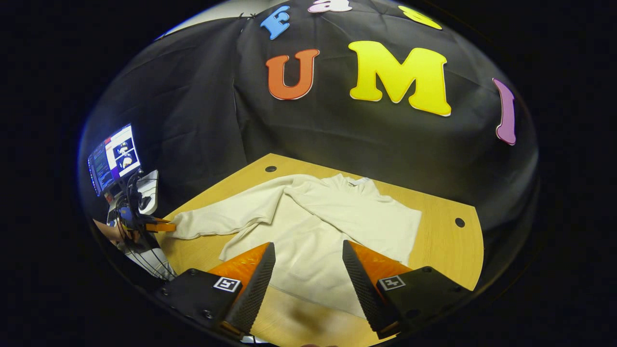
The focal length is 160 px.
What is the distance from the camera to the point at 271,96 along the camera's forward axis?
0.672m

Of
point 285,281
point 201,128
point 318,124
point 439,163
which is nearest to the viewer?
point 285,281

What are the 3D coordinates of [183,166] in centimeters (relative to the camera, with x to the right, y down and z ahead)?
(-88.5, -8.8, 82.8)

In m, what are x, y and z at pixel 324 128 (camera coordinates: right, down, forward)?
(0.067, -0.238, 0.637)

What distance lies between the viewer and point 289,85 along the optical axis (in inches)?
23.28

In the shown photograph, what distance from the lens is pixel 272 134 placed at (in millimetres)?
806

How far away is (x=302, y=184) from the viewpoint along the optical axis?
598 mm

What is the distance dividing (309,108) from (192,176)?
95.3 centimetres

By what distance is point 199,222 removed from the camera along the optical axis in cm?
40.8

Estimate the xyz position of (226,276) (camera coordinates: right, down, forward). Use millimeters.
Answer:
(-58, 78, 75)

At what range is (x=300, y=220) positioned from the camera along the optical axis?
44.3cm

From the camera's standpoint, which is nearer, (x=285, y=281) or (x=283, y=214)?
(x=285, y=281)

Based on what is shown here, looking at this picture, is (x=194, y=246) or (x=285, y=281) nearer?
(x=285, y=281)

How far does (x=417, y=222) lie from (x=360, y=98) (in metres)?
0.534

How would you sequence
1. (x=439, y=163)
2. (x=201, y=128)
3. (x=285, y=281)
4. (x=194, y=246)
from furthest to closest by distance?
(x=201, y=128) > (x=439, y=163) > (x=194, y=246) > (x=285, y=281)

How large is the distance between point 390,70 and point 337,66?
208mm

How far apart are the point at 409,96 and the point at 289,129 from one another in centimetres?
56.5

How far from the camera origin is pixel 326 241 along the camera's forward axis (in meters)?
0.369

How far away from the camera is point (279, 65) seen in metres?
0.546

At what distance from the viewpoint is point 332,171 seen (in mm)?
717

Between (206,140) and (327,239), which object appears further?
(206,140)

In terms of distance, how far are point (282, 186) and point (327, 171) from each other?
0.237 m

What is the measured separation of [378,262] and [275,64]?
0.860 meters
